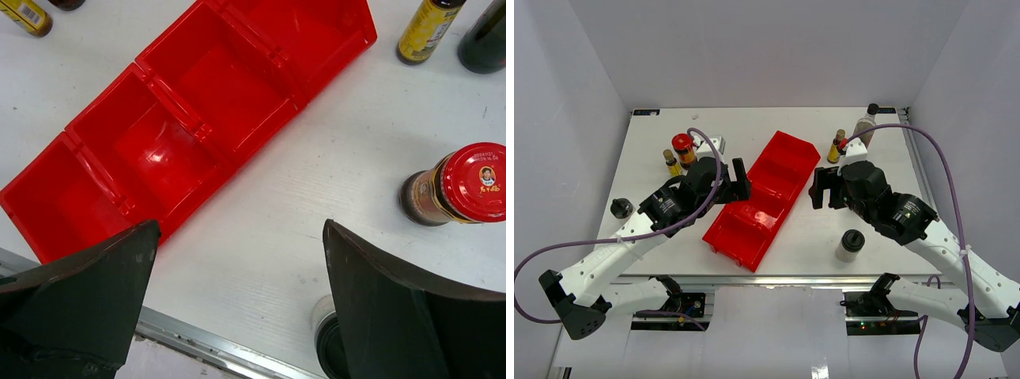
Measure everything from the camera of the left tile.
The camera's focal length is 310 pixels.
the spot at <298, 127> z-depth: 414 mm
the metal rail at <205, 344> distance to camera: 396 mm
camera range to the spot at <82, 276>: 84 mm
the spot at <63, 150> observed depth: 385 mm
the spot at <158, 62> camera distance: 394 mm
